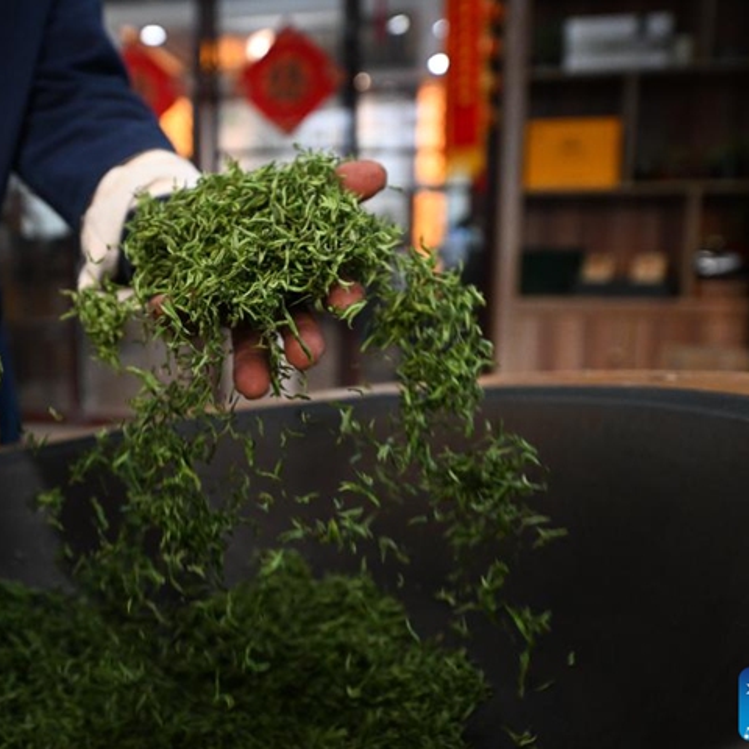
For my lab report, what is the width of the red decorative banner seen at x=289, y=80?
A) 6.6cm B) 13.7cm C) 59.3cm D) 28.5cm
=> D)
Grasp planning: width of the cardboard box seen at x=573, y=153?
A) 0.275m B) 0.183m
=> A)
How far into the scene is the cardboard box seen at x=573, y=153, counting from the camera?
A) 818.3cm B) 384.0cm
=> B)
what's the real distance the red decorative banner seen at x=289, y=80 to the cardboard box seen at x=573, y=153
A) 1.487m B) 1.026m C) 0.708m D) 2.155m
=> B)
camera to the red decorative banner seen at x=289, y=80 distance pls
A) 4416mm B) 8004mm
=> A)
